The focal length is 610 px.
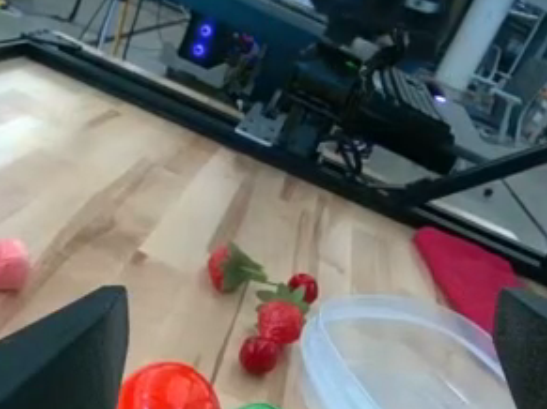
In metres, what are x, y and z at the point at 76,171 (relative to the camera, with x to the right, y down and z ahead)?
(-0.191, -0.032, 0.583)

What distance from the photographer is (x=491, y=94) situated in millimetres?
4729

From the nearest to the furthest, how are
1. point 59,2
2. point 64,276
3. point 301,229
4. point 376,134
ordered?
point 64,276 → point 301,229 → point 376,134 → point 59,2

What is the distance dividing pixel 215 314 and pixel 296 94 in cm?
38.9

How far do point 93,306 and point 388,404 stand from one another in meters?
0.375

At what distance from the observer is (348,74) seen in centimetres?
74.6

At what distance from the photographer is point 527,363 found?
97 millimetres

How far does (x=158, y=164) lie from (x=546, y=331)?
24.14 inches

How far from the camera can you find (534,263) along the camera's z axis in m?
0.809

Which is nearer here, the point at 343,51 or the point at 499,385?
the point at 499,385

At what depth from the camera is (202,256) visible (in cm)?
52.9

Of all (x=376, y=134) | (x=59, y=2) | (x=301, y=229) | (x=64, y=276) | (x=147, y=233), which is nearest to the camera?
(x=64, y=276)

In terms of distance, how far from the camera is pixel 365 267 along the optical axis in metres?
0.644

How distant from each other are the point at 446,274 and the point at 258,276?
0.268 metres

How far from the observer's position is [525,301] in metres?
0.098

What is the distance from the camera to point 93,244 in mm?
479

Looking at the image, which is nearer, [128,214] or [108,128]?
[128,214]

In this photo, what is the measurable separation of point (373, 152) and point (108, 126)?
42.1 cm

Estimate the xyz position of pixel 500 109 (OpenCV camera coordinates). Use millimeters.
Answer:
(1733, -726, 4687)

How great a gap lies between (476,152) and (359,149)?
22.6 cm

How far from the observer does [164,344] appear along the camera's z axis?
40.7 centimetres

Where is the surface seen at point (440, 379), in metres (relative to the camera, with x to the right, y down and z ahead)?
(0.132, 0.139, 0.484)

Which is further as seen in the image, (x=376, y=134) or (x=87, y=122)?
(x=376, y=134)
